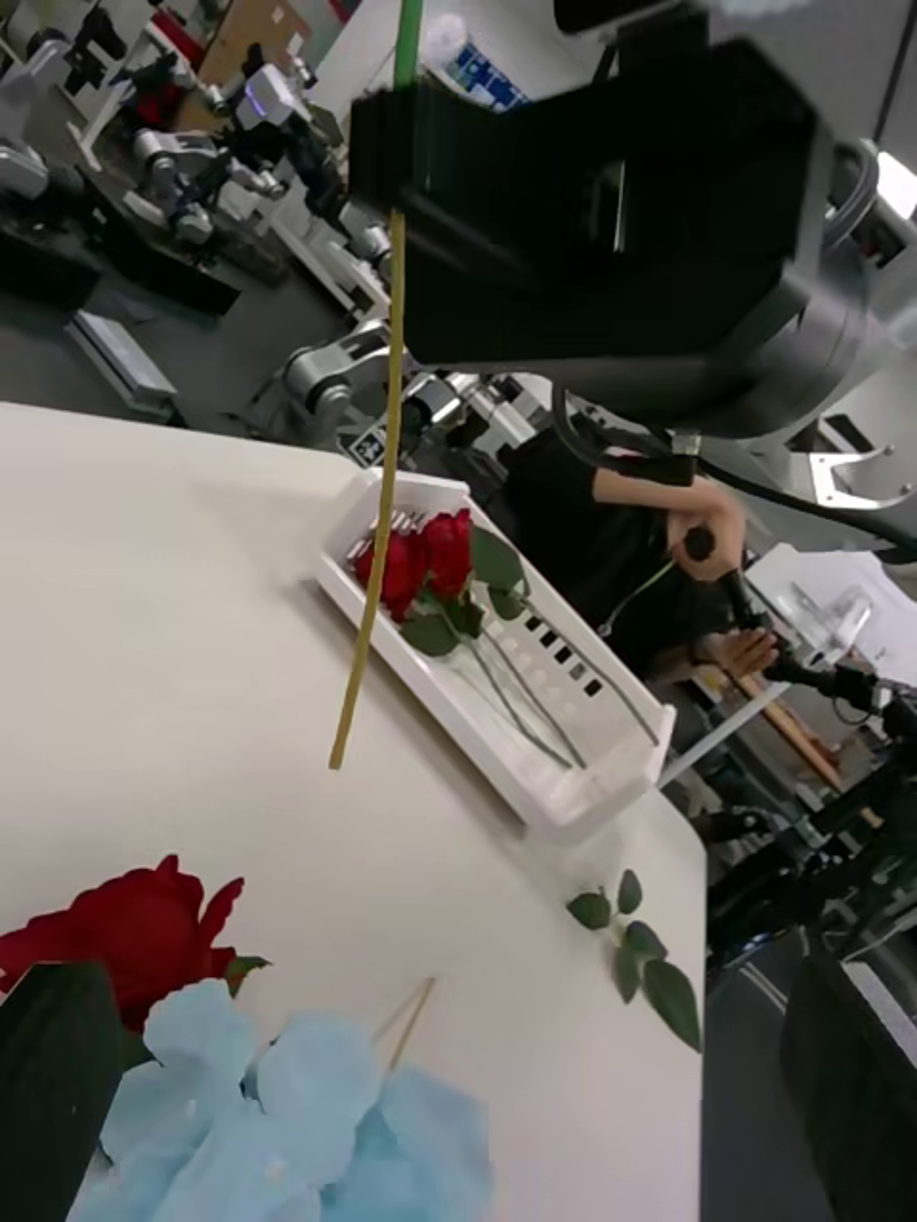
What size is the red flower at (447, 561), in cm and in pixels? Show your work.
Real span ≈ 8.3 cm
Edges: (447, 514), (447, 596)
Span in pixels = 596 - 514 = 82 px
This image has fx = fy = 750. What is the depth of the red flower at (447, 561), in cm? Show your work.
Distance from the camera = focal length × real span / span in pixels = 750 × 8.3 / 82 = 75.9 cm
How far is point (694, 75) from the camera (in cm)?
16.0
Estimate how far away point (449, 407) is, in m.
2.114
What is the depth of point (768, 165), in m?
0.158
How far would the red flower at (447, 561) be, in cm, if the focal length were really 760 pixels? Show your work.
Distance from the camera = focal length × real span / span in pixels = 760 × 8.3 / 82 = 76.9 cm
